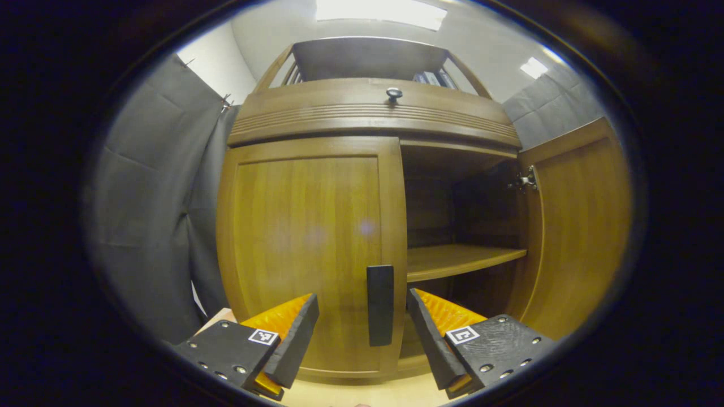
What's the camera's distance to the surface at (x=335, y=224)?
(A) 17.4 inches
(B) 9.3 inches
B
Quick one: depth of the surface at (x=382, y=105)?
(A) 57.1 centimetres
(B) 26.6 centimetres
B
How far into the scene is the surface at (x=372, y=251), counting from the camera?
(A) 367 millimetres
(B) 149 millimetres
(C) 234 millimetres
C
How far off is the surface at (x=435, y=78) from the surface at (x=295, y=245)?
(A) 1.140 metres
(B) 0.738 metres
B
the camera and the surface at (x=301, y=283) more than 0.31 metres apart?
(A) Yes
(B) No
B
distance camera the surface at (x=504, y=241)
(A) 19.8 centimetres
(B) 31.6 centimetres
B
